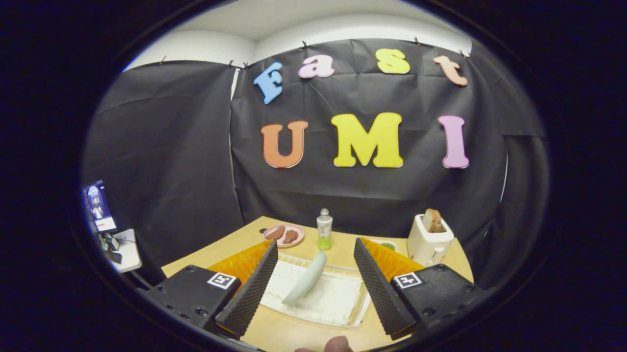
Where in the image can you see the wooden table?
(294, 334)

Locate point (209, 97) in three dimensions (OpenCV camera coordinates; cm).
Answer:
(-70.9, -62.4, 69.2)

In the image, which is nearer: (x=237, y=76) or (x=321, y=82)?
(x=321, y=82)

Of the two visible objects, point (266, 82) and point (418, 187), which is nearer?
point (418, 187)

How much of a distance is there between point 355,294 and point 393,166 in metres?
0.631

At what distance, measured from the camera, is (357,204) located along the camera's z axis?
0.783 m

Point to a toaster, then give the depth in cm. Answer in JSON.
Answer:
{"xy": [429, 238], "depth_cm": 39.0}

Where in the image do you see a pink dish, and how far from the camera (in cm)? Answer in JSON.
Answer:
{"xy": [284, 235], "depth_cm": 70.3}

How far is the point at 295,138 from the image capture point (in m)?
0.826

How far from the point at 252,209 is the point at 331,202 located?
59.2 centimetres

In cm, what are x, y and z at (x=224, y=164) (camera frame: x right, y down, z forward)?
(-62.7, -12.5, 91.5)

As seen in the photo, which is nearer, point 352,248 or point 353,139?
point 352,248

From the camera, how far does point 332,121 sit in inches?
29.09

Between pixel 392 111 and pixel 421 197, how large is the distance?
50.1cm

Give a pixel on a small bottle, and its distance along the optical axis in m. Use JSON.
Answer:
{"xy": [324, 229], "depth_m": 0.588}

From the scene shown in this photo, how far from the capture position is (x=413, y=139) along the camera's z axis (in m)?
0.624

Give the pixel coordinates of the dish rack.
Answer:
[338, 305]

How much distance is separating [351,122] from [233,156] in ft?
2.624

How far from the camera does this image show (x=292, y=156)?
855 mm

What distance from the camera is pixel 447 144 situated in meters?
0.549

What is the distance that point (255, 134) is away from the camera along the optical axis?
0.911 metres

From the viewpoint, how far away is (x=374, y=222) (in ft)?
2.525
